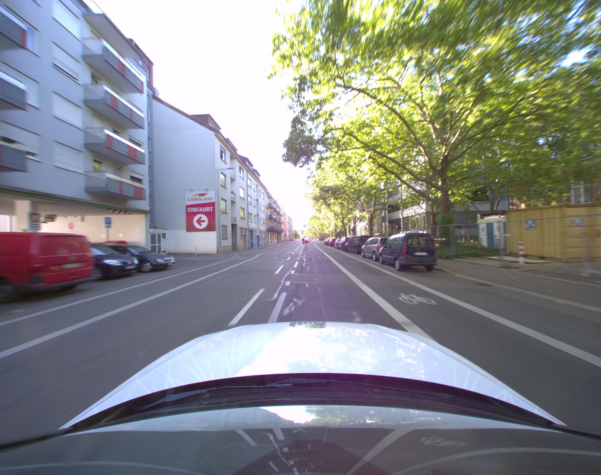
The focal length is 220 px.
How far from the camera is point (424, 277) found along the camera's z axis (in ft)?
27.9

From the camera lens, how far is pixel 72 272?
7018 millimetres

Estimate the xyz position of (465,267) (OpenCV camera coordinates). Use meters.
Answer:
(7.34, 1.42, 10.29)

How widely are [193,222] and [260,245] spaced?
21218 millimetres

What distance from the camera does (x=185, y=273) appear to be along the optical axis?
10804 mm

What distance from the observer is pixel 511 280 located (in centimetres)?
768

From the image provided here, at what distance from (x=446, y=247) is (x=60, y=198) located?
924 inches

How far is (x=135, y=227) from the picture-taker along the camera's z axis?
19737 millimetres

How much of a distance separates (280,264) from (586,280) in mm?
11544

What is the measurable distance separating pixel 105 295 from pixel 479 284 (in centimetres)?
1155

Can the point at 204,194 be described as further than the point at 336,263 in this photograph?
Yes

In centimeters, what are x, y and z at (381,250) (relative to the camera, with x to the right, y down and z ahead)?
(441, 84, 1299)

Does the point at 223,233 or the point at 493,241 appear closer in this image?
the point at 493,241

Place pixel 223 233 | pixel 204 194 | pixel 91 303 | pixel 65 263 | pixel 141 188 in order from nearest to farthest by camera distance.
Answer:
pixel 91 303, pixel 65 263, pixel 141 188, pixel 204 194, pixel 223 233

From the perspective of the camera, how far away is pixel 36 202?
41.4 feet

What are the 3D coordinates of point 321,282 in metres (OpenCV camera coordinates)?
(0.55, 1.53, 7.53)

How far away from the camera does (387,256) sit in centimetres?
1201

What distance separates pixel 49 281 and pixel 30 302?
61 cm

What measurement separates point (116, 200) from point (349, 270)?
17900 millimetres

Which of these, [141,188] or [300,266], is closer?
[300,266]

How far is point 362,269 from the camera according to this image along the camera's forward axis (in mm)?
10645

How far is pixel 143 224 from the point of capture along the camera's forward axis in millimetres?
19794

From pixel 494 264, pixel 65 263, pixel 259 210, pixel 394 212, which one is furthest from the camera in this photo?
pixel 394 212
